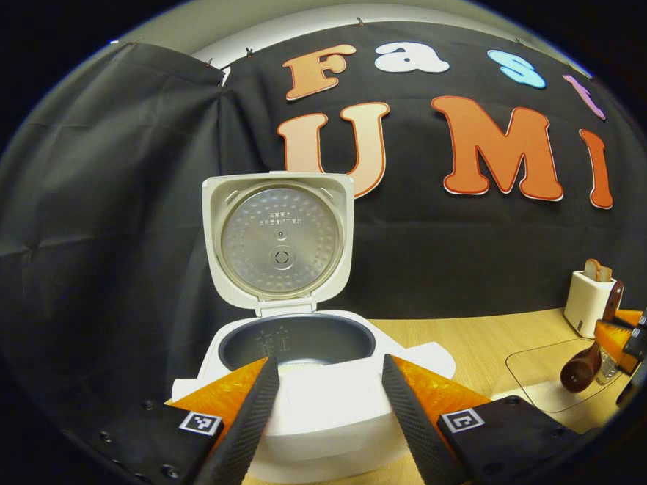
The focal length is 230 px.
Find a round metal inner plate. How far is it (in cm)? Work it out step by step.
Pixel: (279, 243)
Edges: (221, 240), (340, 240)
Apparent size = 340 - 221 = 119 px
Physical size ≈ 19.1 cm
Depth = focal length * physical size / apparent size = 230 * 19.1 / 119 = 36.9 cm
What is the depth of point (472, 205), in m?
0.472
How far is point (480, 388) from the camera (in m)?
0.314
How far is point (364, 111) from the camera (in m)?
0.494
